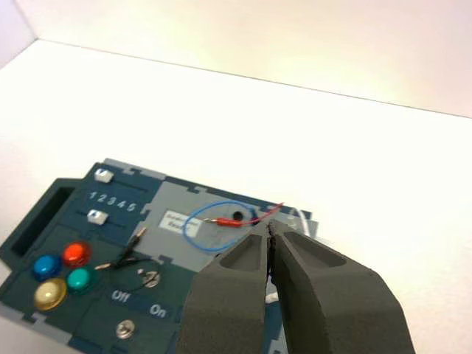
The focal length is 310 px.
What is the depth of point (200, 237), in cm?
37.1
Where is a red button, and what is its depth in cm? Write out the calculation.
Location: (77, 252)
Opposite edges: (63, 254), (90, 254)
Size in the image = 90 - 63 = 27 px
Real size ~ 3.0 cm
Depth = focal length * real size / size in the image = 310 * 3.0 / 27 = 34.4 cm
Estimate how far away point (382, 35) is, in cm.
49.4
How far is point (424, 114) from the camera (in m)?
0.561
